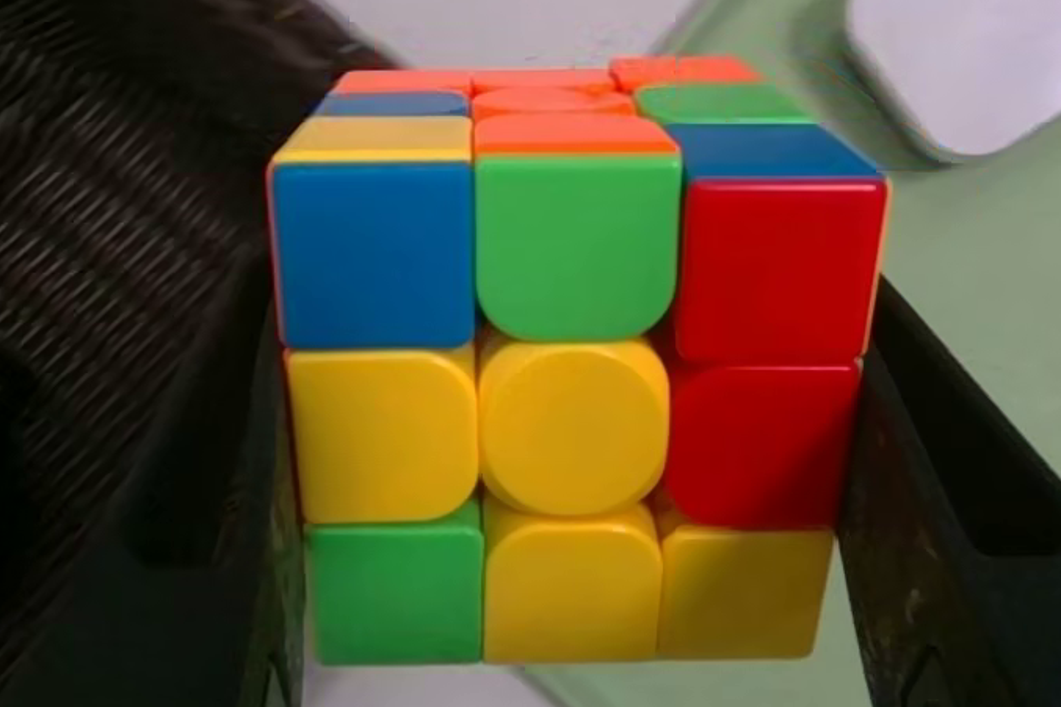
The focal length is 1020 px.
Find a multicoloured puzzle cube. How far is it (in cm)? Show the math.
Location: (575, 240)
Edge pixels: (285, 368), (860, 352)
Size in the image = sqrt((860 - 285)^2 + (368 - 352)^2) = 575 px
Physical size: about 5.9 cm
Distance = focal length * physical size / size in the image = 1020 * 5.9 / 575 = 10.5 cm
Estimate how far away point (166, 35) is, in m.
0.27
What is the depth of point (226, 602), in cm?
7.8
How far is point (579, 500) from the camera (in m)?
0.11
